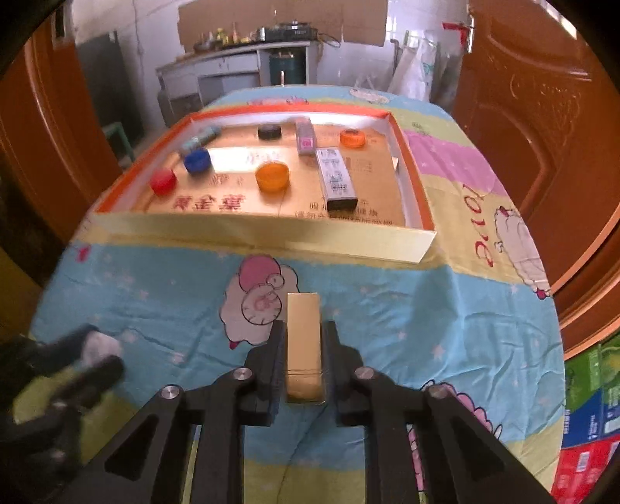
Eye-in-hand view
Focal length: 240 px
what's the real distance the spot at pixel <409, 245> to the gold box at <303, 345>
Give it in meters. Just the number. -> 0.092
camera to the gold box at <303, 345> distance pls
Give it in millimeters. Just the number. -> 113
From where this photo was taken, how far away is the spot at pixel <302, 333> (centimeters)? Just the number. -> 11.7
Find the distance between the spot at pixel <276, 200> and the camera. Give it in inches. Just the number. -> 7.8
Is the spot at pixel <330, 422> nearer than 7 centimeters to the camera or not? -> No.
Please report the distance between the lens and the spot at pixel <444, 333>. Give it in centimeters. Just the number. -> 12.5
